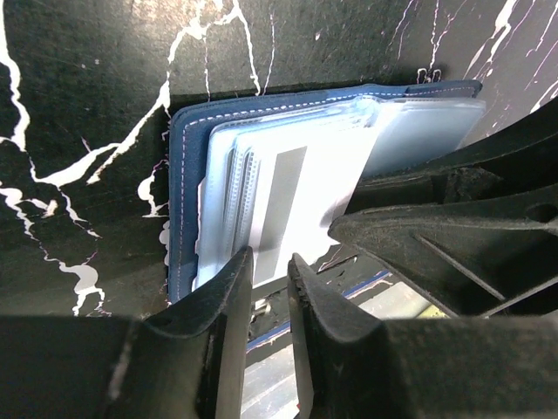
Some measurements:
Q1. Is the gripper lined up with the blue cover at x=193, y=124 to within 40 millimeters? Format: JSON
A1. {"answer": false}

